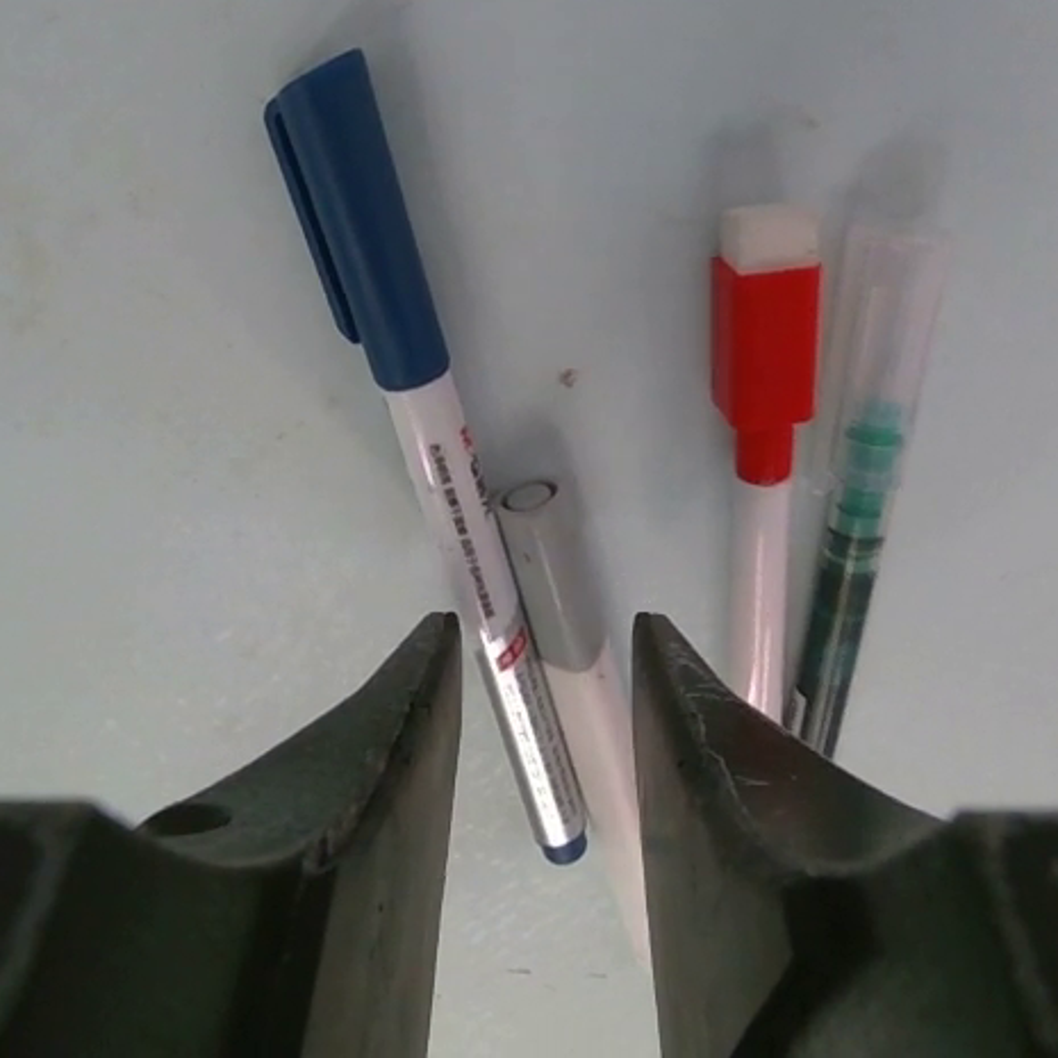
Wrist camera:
the blue cap seen at (x=324, y=114) aperture needed:
1.3cm
depth at the green pen seen at (x=886, y=285):
14.0cm
camera-to-blue cap seen at (x=324, y=114) distance:
11.7cm
measured distance the blue cap seen at (x=324, y=114) to the green pen seen at (x=886, y=285):
8.0cm
object length the blue cap seen at (x=324, y=114):
4.0cm
